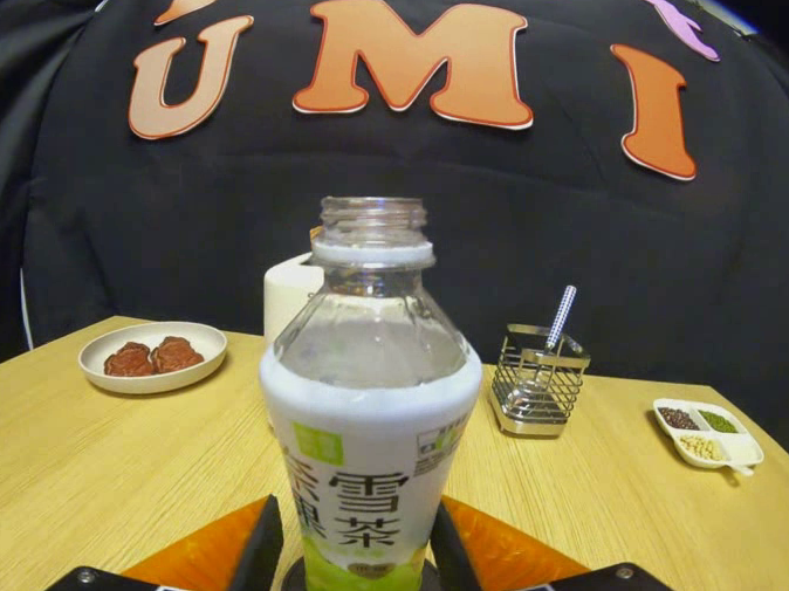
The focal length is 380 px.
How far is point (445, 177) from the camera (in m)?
0.453
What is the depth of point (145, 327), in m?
0.507
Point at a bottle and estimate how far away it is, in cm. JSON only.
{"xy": [371, 370], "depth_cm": 7.9}
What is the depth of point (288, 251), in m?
0.547
